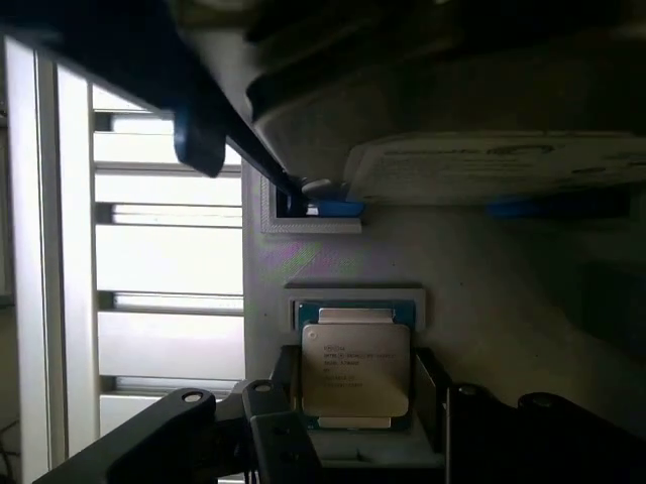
Prompt: Tell me how far into the scene the cpu at 355,370 sits, measured from the camera. Report lengths in centimeters. Just the number.
Response: 14.1

Prompt: Estimate the distance between the camera and the grey fixture at 485,283. Report lengths in centimeters. Just the number.
Response: 16.7

Prompt: What's the camera's distance to the spot at pixel 491,219 (centimeters)? Just the number.
Response: 16.5

Prompt: Need depth of the spot at pixel 415,333 from the camera. Report lengths in centimeters. Just the number.
Response: 16.8

Prompt: From the camera, how far is the spot at pixel 217,366 (centimeters)? Just the number.
Response: 18.0

Prompt: Which one is more distant from the lens: the spot at pixel 327,336 or the spot at pixel 383,212?
Response: spot at pixel 383,212

Prompt: What is the Euclidean distance between the grey fixture at 485,283 and the cpu at 355,370 (centimeters)? Just the number.
Response: 6.8

